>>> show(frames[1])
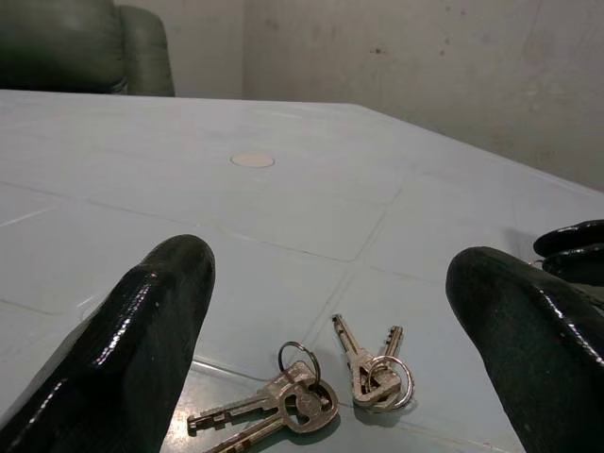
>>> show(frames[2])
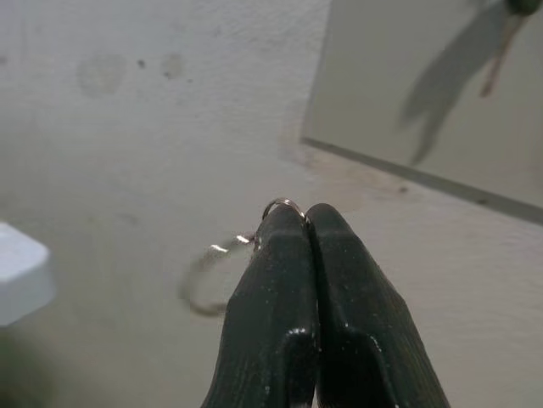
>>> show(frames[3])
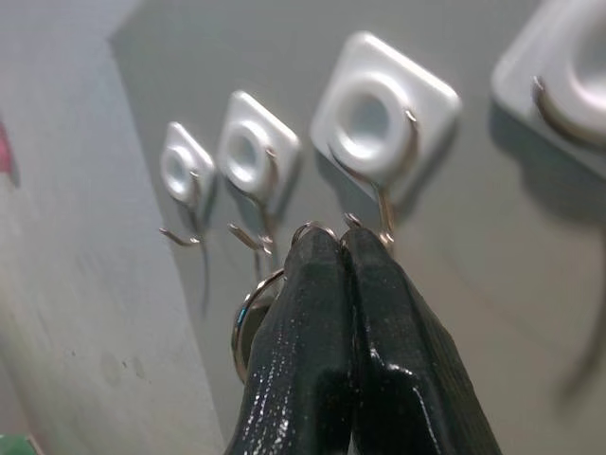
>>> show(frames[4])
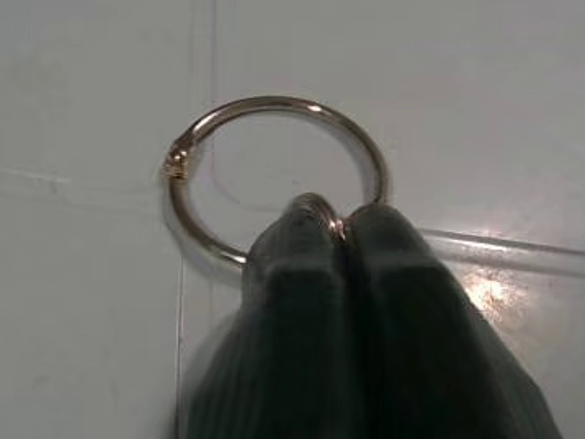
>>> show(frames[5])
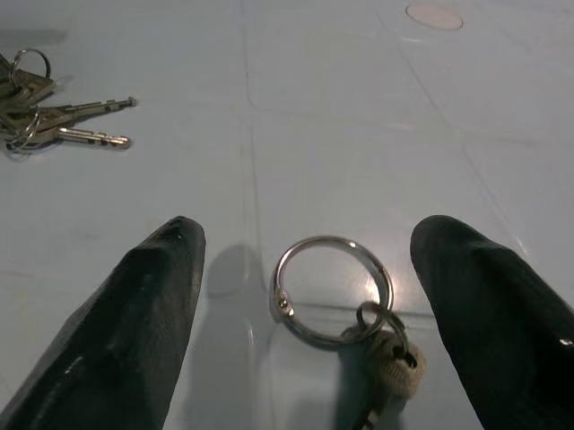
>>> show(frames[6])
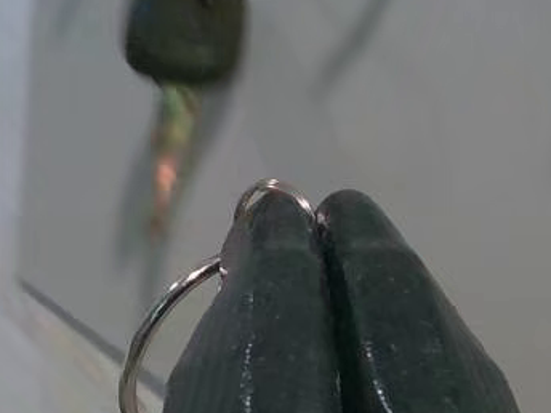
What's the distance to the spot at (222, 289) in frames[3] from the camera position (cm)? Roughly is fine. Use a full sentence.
In camera coordinates, the spot at (222, 289) in frames[3] has a depth of 22 centimetres.

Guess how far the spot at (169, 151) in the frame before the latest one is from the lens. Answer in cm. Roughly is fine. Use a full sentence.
The image puts the spot at (169, 151) in the frame before the latest one at a depth of 16 centimetres.

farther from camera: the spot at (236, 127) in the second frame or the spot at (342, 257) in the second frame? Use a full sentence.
For the spot at (236, 127) in the second frame versus the spot at (342, 257) in the second frame, the deeper object is the spot at (236, 127) in the second frame.

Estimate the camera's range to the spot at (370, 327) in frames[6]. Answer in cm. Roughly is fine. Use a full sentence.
The depth of the spot at (370, 327) in frames[6] is 7 centimetres.

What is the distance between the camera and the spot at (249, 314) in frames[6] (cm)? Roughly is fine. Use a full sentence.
In camera coordinates, the spot at (249, 314) in frames[6] has a depth of 7 centimetres.

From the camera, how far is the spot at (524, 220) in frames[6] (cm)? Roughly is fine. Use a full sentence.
The range from the camera to the spot at (524, 220) in frames[6] is 15 centimetres.

